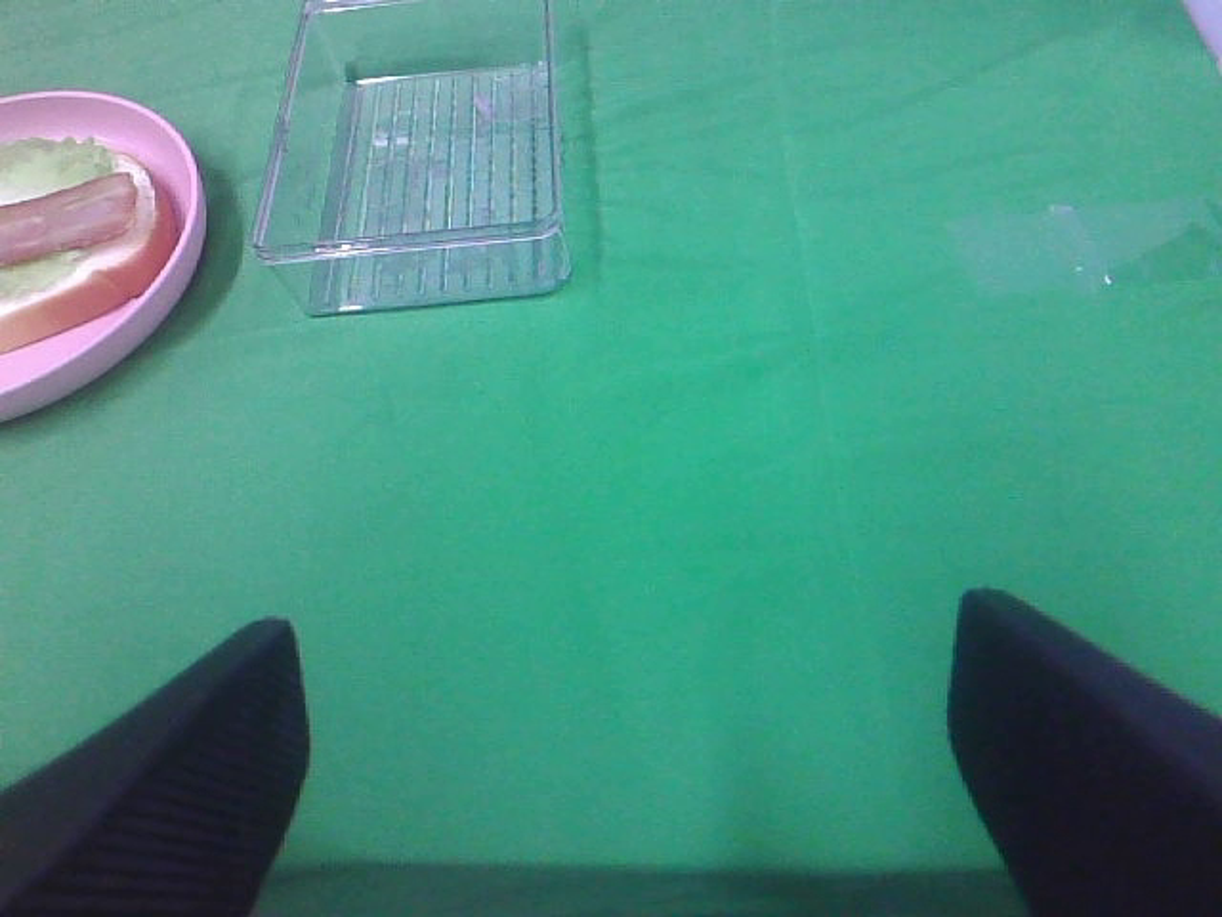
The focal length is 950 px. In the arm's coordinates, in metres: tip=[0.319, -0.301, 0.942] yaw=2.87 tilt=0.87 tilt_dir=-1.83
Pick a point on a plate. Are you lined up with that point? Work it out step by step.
Plate: at (96, 365)
Where the gripper would land, going straight down: (608, 842)
Offset right in the image: about -0.219 m
Offset up in the image: about 0.192 m
Image right, in the arm's axes = (cos(yaw), sin(yaw)) = (cos(2.87), sin(2.87)) = (-0.963, 0.268)
Image up, in the arm's axes = (-sin(yaw), cos(yaw)) = (-0.268, -0.963)
Move = offset right * image right + offset up * image up = -0.219 * (-0.963, 0.268) + 0.192 * (-0.268, -0.963) = (0.159, -0.244) m
New position = tip + move = (0.319, -0.301) + (0.159, -0.244) = (0.478, -0.545) m
Length of the move = sqrt(0.159^2 + (-0.244)^2) = 0.291 m
Lined up (within 0.02 m)? 0.291 >= 0.02, so no
